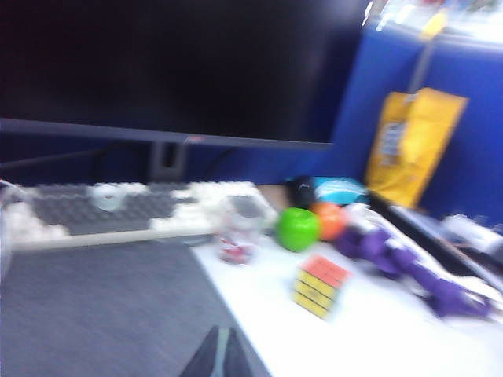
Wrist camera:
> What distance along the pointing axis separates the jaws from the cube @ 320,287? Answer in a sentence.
Moving straight along its axis, the tool tip reaches the level of the cube @ 320,287 after 0.308m.
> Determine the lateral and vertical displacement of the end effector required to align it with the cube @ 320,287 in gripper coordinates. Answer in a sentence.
The sideways and vertical offset from the gripper's axis to the cube @ 320,287 is 0.093m right and 0.283m down.
